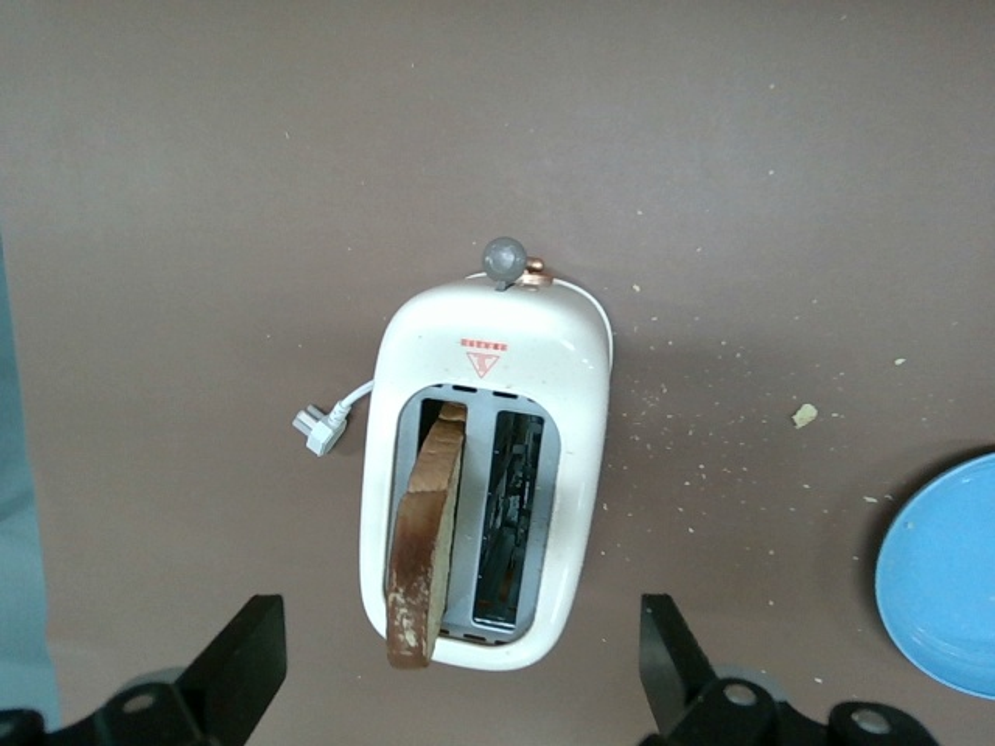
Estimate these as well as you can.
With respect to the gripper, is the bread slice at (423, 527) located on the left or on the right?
left

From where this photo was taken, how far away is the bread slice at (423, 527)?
26.5 cm

